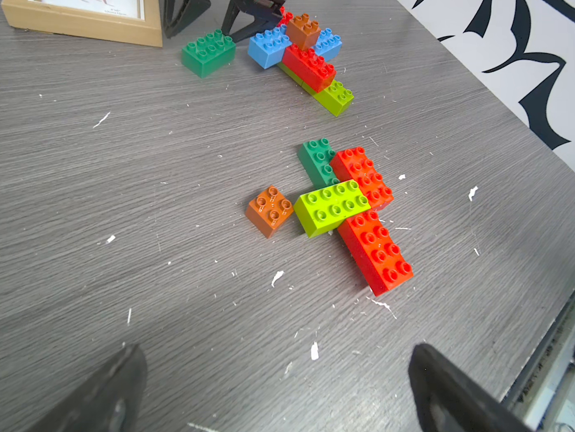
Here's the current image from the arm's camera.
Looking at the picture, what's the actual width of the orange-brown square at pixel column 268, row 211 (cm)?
It measures about 3.7 cm.
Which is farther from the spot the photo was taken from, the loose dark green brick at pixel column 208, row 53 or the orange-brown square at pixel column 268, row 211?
The loose dark green brick is further away.
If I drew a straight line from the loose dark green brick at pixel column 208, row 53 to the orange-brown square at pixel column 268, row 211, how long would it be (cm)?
approx 20.3 cm
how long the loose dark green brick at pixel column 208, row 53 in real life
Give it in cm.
6.7 cm or so.
